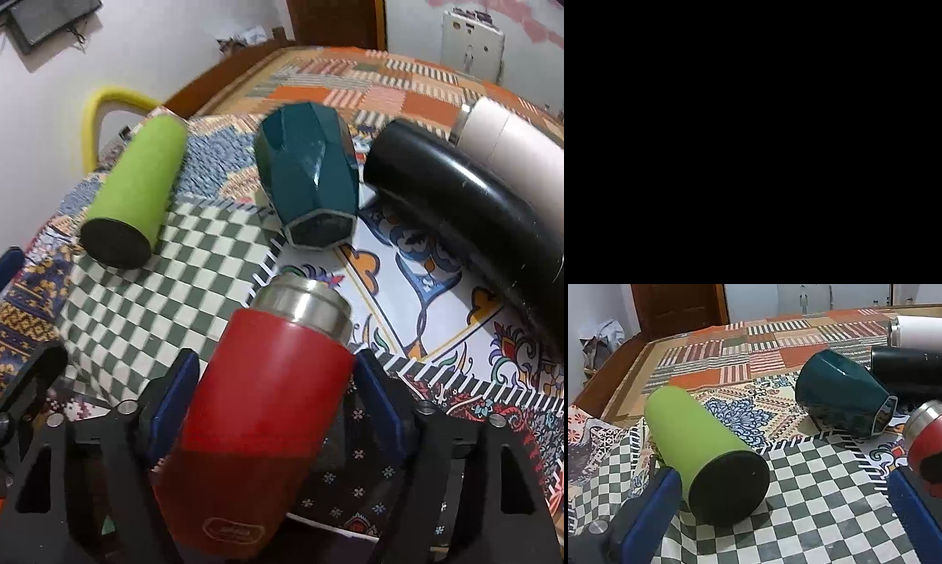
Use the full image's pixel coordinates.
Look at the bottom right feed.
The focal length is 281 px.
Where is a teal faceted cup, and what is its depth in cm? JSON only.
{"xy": [844, 395], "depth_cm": 25.2}
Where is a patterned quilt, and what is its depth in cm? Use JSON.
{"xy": [785, 555], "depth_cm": 16.7}
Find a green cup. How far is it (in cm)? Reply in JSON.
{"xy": [703, 450], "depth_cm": 18.0}
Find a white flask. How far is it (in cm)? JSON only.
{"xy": [940, 332], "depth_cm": 32.0}
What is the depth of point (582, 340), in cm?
151.6
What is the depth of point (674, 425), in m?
0.22
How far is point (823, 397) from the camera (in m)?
0.27
